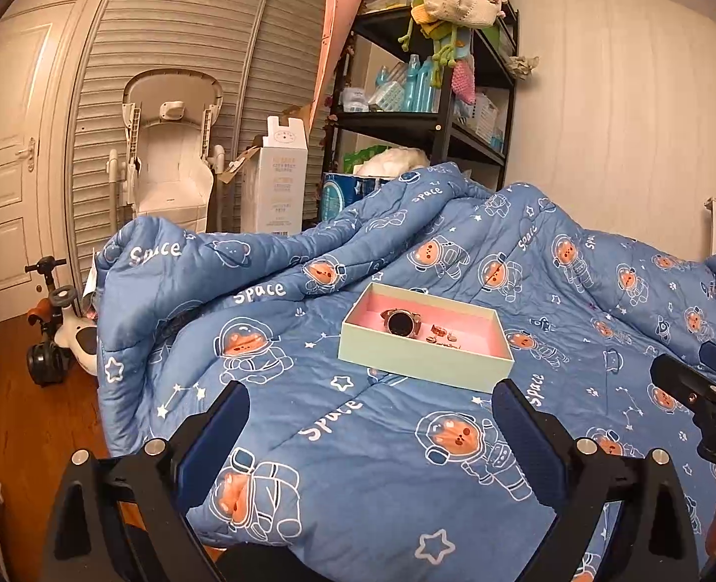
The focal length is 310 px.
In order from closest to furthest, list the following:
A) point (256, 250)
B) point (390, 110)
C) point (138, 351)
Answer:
point (138, 351)
point (256, 250)
point (390, 110)

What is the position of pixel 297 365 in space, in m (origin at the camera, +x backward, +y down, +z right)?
(-0.312, 0.078, -0.064)

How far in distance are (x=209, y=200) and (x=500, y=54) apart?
1.443 m

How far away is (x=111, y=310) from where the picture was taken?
0.854 ft

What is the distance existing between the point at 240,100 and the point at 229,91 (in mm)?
92

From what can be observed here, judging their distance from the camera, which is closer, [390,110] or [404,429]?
[404,429]

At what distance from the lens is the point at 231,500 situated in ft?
0.572

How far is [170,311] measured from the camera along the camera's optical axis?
0.303 metres

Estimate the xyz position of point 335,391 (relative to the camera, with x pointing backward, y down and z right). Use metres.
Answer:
(-0.292, 0.099, -0.022)

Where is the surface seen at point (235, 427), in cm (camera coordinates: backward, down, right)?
(-9.5, 4.8, -4.4)

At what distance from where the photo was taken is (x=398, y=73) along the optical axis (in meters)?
0.939

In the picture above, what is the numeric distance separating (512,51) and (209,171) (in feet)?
5.220

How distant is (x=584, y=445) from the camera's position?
0.059 metres

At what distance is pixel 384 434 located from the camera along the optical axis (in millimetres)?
247

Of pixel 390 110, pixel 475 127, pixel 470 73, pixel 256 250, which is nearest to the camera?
pixel 256 250

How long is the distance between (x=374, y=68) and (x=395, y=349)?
220.1 cm

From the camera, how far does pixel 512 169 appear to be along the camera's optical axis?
135.7 centimetres

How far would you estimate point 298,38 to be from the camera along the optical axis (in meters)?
1.341

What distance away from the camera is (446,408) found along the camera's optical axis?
28.7cm

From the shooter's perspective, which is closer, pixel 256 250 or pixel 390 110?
pixel 256 250

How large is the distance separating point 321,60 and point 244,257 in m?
0.790

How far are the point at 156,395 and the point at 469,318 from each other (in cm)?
42.9
